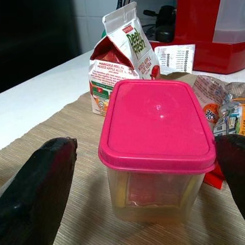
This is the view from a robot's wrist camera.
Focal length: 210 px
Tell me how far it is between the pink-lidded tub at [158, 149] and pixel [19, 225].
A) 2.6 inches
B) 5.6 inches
A
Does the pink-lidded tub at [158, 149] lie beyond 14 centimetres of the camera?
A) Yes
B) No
B
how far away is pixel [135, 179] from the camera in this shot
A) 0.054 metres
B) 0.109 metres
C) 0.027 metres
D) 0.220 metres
B
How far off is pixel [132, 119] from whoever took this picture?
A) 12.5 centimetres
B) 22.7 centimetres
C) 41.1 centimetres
A
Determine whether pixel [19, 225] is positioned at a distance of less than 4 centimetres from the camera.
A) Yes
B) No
B
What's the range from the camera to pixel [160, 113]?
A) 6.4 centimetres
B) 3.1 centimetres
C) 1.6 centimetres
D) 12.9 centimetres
D
